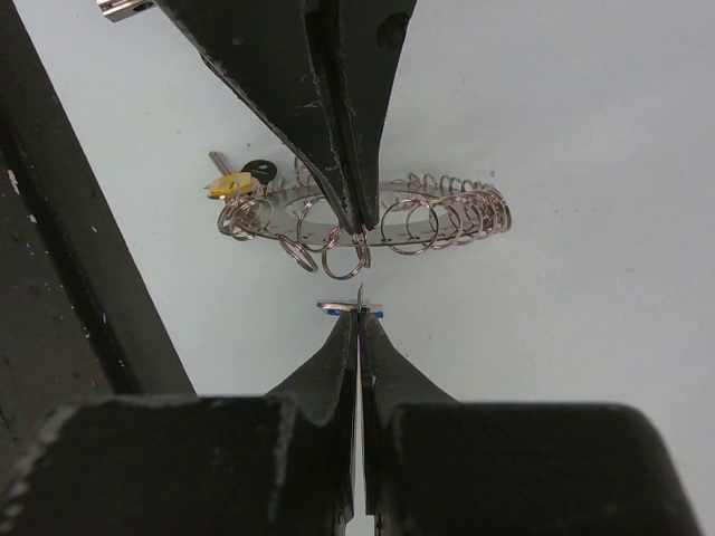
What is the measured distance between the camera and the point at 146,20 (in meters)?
0.28

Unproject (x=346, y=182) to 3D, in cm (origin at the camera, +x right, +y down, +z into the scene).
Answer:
(-0.5, -2.7, 13.4)

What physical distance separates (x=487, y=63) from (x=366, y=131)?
24.7 cm

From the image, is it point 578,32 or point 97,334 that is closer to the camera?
point 97,334

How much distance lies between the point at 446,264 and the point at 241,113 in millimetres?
170

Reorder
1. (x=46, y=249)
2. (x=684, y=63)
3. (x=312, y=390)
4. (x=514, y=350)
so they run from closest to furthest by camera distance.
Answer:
(x=312, y=390), (x=46, y=249), (x=514, y=350), (x=684, y=63)

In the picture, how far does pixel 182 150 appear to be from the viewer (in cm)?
27.8

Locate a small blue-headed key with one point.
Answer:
(336, 305)

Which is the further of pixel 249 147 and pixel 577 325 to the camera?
pixel 577 325

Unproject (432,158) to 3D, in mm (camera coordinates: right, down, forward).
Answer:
(49, -80, 307)

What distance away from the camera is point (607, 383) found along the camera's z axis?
1.064 ft

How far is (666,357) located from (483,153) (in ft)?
0.70

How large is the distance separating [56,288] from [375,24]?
26.2 cm

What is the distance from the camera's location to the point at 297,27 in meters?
0.08

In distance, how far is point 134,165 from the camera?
0.27 meters

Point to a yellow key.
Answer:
(232, 184)

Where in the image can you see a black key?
(259, 170)

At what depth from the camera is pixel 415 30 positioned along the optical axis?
0.31 m

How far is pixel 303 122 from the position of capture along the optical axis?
0.347ft

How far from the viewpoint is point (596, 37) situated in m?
0.33
